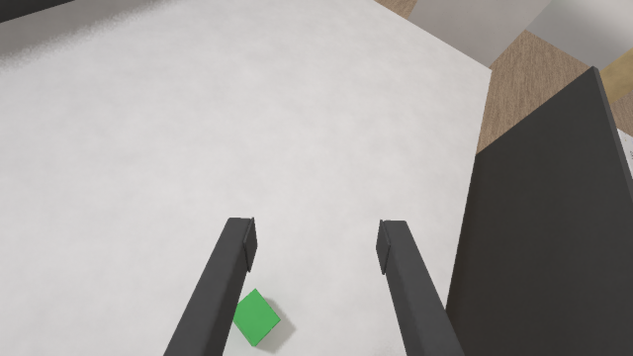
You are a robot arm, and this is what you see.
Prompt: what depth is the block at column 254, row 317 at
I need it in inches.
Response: Roughly 13.5in.

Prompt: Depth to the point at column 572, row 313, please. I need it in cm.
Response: Roughly 51.3cm.

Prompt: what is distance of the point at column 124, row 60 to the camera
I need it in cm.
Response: Roughly 55.7cm.

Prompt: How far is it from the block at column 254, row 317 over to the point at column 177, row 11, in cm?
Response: Roughly 74.0cm.

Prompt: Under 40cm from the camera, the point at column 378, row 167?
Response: No.

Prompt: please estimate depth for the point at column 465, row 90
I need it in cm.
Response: Roughly 88.3cm.

